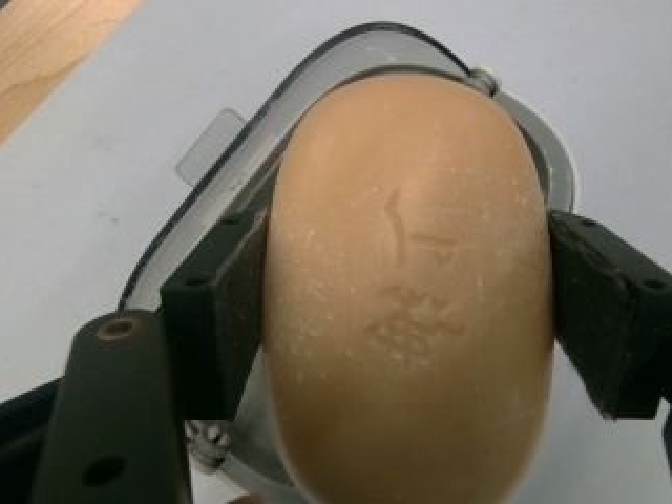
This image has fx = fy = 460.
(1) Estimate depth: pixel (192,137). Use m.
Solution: Approx. 0.182 metres.
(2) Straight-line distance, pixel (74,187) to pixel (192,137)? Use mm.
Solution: Approx. 48 millimetres.
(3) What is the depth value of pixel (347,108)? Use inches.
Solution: Approx. 3.7 inches.
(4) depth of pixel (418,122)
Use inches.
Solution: Approx. 3.5 inches.
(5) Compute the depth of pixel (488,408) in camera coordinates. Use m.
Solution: Approx. 0.079 metres.
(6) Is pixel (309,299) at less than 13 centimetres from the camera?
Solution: Yep.
